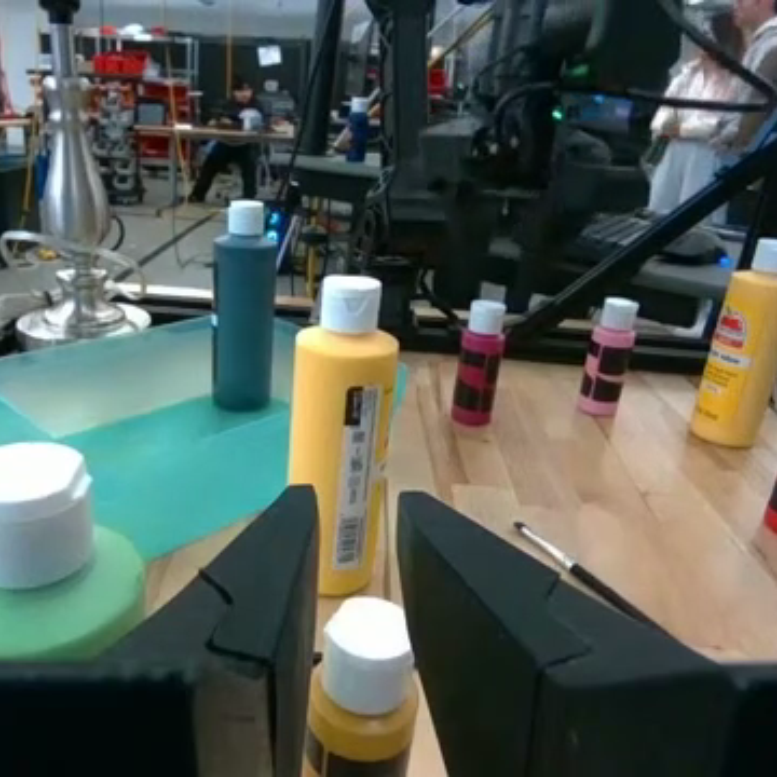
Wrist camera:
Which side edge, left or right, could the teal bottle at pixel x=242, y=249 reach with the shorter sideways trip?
Left.
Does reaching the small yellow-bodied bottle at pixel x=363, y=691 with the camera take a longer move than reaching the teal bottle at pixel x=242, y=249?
No.
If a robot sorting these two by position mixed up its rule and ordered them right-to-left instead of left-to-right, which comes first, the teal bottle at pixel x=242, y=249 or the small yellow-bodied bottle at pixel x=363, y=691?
The small yellow-bodied bottle.
